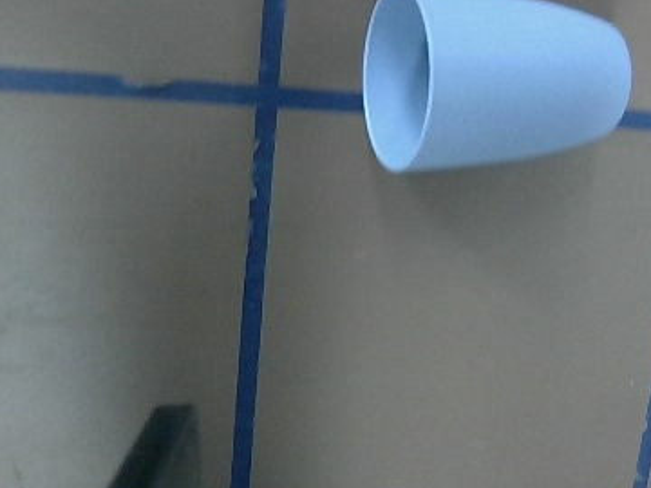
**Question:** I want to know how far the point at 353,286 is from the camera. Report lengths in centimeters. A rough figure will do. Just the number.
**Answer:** 42

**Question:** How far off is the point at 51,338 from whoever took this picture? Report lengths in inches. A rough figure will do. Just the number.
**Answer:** 16

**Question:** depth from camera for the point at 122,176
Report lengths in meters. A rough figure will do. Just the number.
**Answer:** 0.38

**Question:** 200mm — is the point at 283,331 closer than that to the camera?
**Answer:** no

